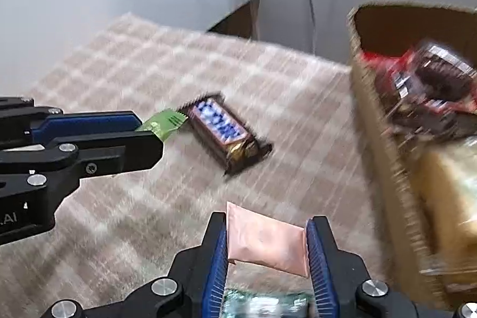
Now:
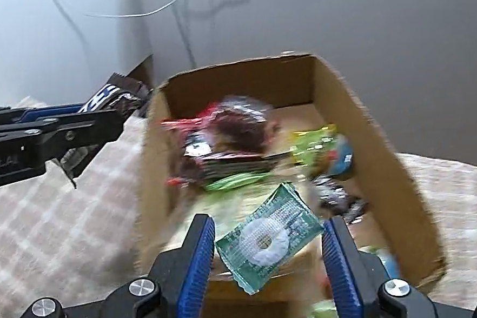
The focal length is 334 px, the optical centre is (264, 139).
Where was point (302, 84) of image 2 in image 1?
out of view
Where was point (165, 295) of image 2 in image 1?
on the gripper
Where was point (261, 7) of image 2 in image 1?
out of view
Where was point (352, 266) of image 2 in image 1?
on the gripper
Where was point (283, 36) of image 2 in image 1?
out of view
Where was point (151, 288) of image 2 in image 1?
on the gripper
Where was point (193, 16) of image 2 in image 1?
out of view
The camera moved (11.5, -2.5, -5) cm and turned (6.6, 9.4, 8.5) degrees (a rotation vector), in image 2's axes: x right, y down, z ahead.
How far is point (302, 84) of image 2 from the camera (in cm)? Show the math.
Same point in image 1: out of view, so can't triangulate
Depth by eye ≈ 35.2 cm
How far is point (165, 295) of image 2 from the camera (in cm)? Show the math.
Same point in image 1: it moves with the camera, so can't triangulate
Depth by eye ≈ 7.6 cm
